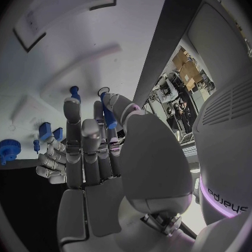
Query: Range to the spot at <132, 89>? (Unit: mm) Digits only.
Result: 187
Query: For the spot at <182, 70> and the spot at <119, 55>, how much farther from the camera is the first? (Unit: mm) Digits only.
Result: 1415
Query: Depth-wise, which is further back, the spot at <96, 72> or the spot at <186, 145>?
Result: spot at <186, 145>
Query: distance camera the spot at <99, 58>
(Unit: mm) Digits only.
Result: 76
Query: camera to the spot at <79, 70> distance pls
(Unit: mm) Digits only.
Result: 73
